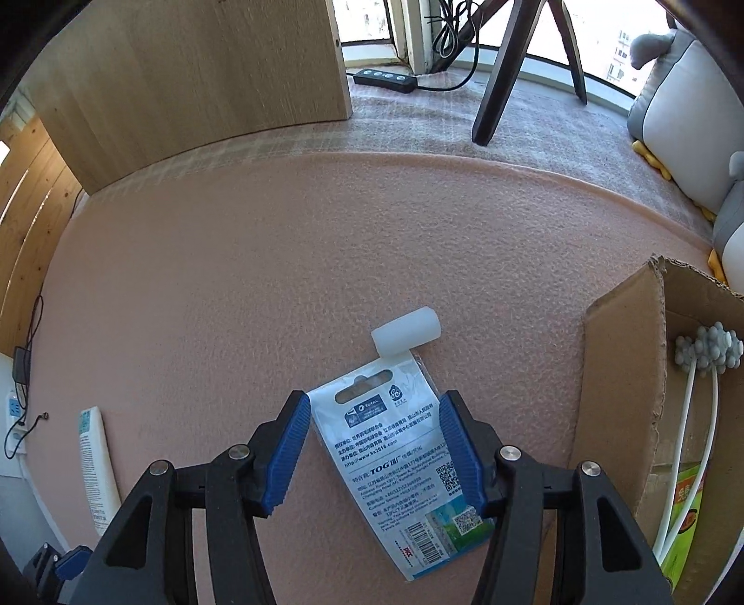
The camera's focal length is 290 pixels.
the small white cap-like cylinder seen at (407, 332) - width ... 1.5 centimeters
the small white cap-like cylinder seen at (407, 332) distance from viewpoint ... 12.9 centimeters
